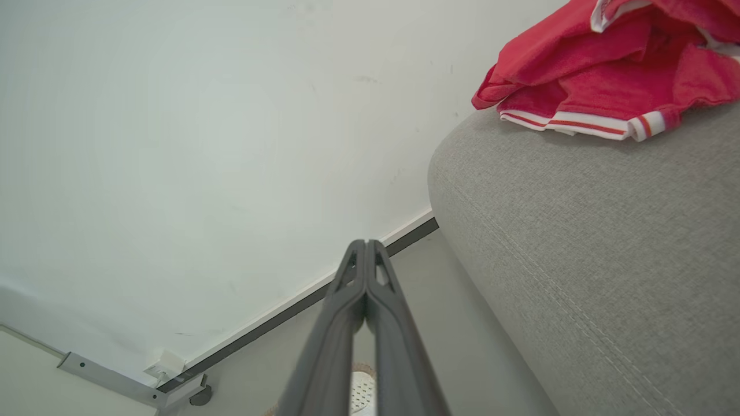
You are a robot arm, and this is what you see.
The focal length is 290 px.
Query: Is the spot at pixel column 134, row 389 at less than 0.35 metres from the camera? Return a boolean.
Result: false
Query: The spot at pixel column 637, row 56: less than 0.084 metres from camera? Return a boolean.
Result: false
Query: From where the camera sits, does the spot at pixel column 217, row 368 lie nearer than the spot at pixel column 221, row 28? Return a boolean.
Result: false
Query: Quick one: depth of the spot at pixel column 147, row 149?
Result: I'd say 0.593 metres.
Query: From the spot at pixel column 134, row 389, how far is the spot at pixel column 637, row 56?
Result: The distance is about 1.247 metres.
Query: I'd like the distance from the camera to the spot at pixel column 618, row 84.
Result: That's 0.201 metres.
Query: Estimate depth: the spot at pixel column 540, row 257.
Result: Estimated at 0.219 metres.
Query: Report the point-to-point distance between the spot at pixel column 147, row 149 and the spot at pixel column 221, row 28.
Result: Roughly 0.301 metres in a straight line.
